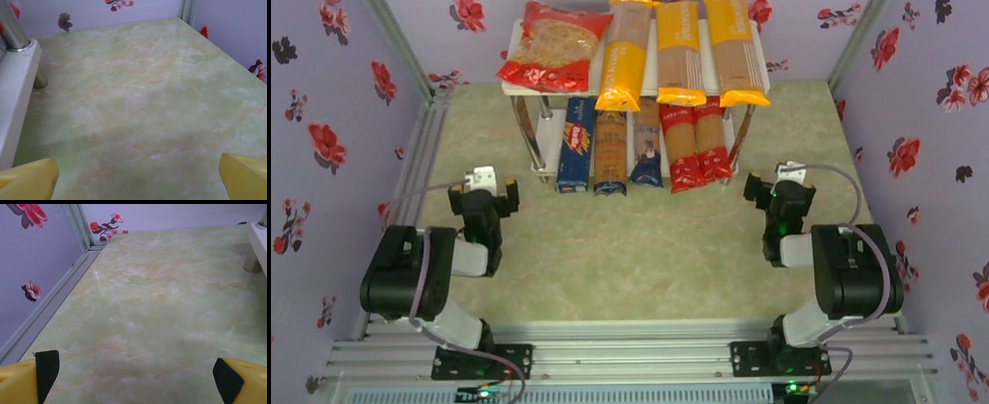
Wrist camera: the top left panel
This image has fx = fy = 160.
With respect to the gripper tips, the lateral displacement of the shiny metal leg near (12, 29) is 148 mm left.
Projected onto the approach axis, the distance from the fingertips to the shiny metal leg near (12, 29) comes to 141 mm.
